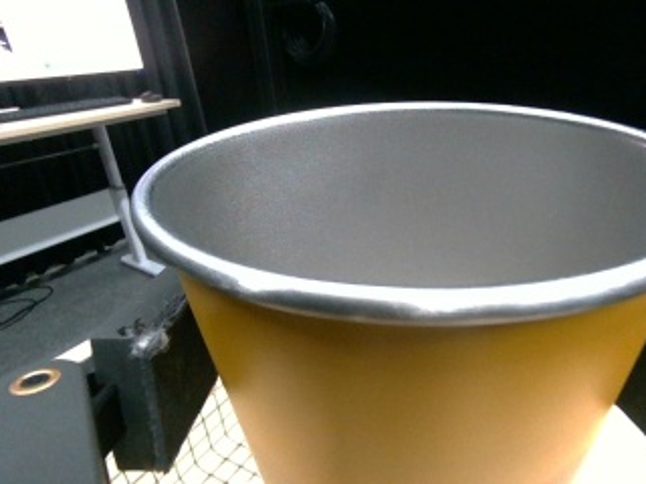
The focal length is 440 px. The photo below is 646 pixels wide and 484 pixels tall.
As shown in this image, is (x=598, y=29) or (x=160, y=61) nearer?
(x=598, y=29)

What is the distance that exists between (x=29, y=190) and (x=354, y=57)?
1.464 metres

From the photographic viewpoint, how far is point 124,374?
6.8 cm

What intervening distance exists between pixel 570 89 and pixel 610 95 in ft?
0.306

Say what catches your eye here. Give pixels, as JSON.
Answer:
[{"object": "cup", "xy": [428, 303]}]

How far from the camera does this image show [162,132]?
98.03 inches

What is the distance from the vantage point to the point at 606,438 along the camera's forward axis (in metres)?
0.268

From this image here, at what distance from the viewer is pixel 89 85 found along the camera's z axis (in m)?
1.949

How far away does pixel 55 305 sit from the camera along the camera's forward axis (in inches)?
77.25

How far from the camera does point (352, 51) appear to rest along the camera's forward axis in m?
1.439

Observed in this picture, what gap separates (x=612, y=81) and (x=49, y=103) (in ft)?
6.538

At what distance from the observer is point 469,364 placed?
4.2 cm

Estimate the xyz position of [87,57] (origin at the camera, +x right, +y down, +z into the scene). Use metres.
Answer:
(-0.947, -0.750, 1.857)

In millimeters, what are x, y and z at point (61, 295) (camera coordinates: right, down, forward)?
(-1152, 237, 2044)

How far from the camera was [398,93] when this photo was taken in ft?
4.502

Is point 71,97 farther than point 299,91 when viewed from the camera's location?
Yes

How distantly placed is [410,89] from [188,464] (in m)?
1.264

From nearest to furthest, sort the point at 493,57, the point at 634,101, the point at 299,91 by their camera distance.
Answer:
1. the point at 634,101
2. the point at 493,57
3. the point at 299,91
